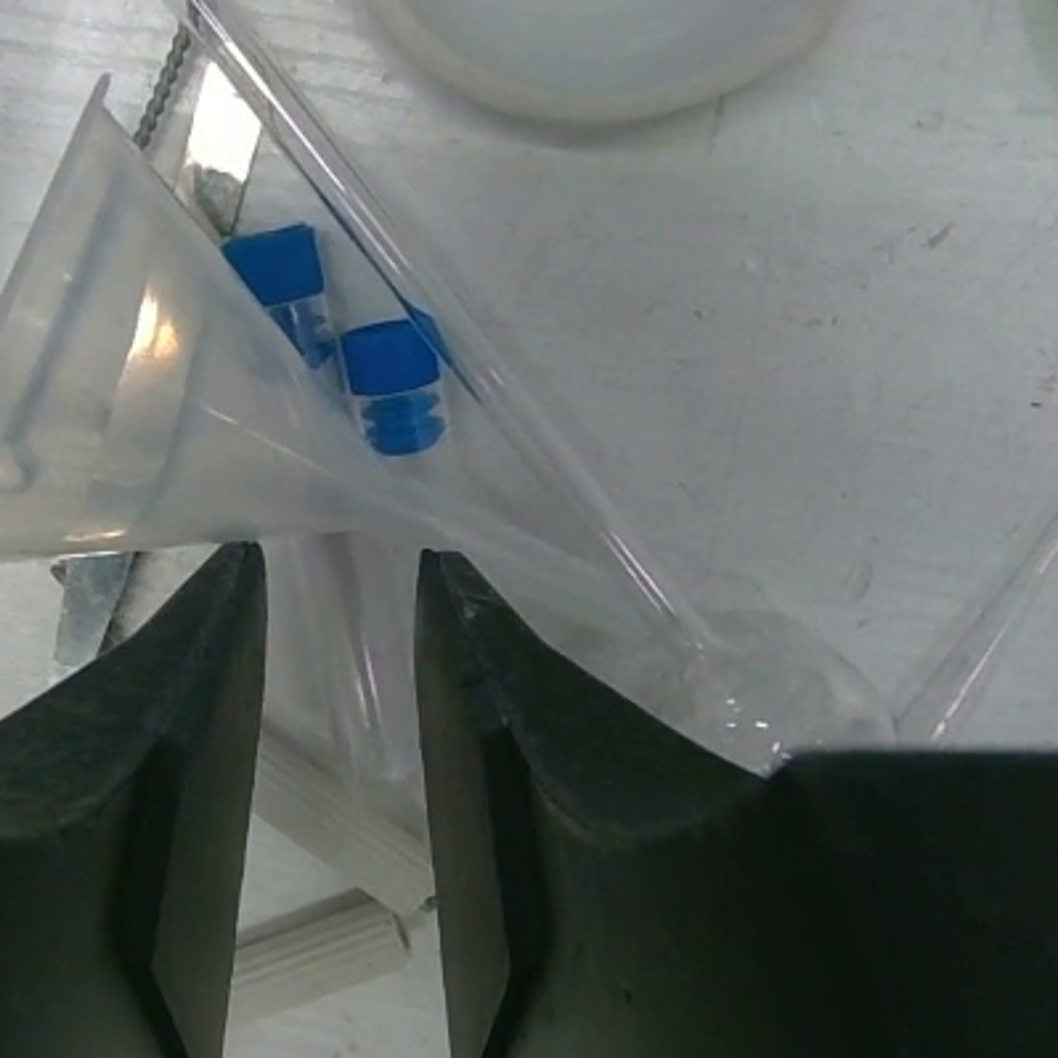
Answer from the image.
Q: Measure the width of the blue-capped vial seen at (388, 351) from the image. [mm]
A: The span of the blue-capped vial seen at (388, 351) from edge to edge is 12 mm.
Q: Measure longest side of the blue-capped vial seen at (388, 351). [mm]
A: Lengthwise, the blue-capped vial seen at (388, 351) comes in at around 18 mm.
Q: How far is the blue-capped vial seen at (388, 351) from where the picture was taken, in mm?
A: The blue-capped vial seen at (388, 351) has a depth from the camera of 155 mm.
